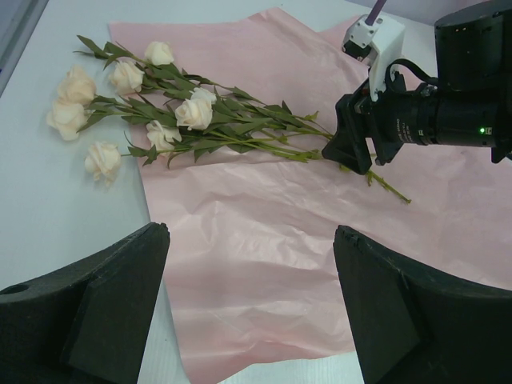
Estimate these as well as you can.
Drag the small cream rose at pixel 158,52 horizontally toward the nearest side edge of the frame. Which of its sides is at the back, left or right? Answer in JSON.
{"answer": "right"}

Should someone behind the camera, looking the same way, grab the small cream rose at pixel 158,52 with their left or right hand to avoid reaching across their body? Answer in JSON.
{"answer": "left"}

